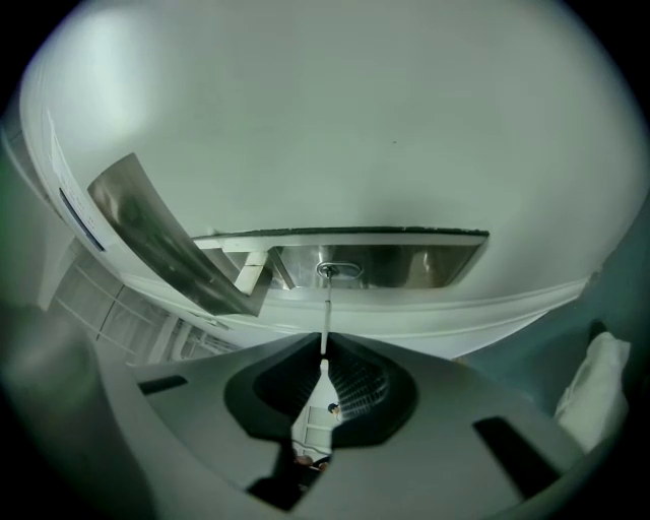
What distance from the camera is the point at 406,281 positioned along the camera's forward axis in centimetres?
13.1

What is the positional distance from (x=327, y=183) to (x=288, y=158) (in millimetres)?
25

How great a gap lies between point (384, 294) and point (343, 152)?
5.82 inches

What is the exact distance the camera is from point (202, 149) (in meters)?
0.07

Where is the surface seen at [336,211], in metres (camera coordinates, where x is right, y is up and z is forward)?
(0.006, 0.029, 0.096)

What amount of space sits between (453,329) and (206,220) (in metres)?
0.39

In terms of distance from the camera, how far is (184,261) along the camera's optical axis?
0.06 meters

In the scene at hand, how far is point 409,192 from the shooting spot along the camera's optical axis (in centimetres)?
7.9

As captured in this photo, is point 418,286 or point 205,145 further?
point 418,286

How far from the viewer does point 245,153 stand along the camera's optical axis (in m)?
0.07

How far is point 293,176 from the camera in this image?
80 mm

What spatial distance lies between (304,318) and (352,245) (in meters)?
0.18

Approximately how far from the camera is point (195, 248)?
66 millimetres

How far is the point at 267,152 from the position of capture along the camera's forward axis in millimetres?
71

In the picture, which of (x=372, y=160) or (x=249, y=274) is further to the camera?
(x=249, y=274)

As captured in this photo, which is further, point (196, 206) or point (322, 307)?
point (322, 307)

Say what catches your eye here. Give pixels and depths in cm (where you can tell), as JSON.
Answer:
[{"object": "keyhole", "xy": [330, 271], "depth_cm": 12.6}, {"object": "key", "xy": [323, 336]}, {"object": "lever handle", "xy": [164, 239]}, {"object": "lock plate", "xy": [406, 261], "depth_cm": 11.1}]

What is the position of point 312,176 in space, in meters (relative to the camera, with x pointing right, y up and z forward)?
(-0.008, 0.045, 0.079)
